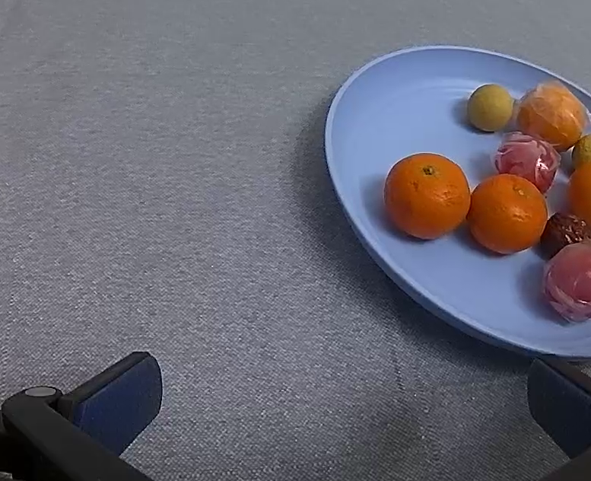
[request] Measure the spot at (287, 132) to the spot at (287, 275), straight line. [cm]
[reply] 8.5 cm.
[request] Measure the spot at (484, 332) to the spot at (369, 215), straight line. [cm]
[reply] 7.8 cm.
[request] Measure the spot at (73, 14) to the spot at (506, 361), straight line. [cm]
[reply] 32.1 cm.
